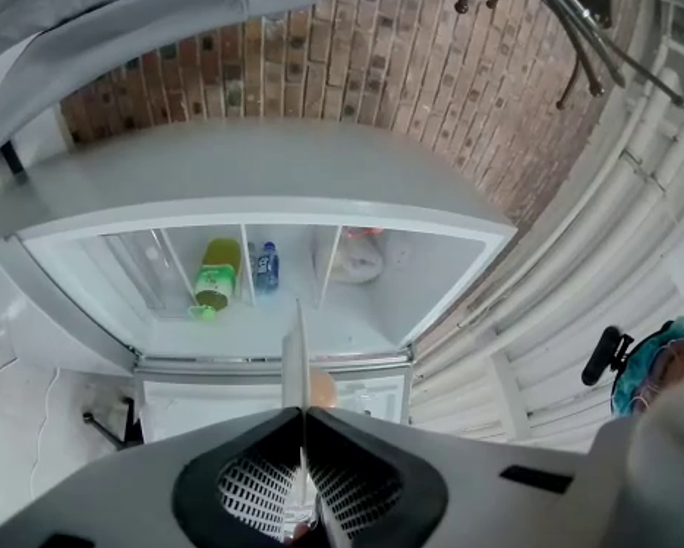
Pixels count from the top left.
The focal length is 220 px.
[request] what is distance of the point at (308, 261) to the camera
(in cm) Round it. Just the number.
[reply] 80
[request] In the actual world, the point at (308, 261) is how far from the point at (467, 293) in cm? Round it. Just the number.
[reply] 139
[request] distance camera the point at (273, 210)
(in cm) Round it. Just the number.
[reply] 24
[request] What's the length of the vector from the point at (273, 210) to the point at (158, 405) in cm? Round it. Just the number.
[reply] 58
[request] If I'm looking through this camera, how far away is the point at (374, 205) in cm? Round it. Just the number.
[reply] 27
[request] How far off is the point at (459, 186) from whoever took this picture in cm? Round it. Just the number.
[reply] 40
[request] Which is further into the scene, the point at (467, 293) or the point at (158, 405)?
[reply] point at (467, 293)
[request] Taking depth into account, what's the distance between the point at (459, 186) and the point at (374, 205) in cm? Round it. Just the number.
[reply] 24
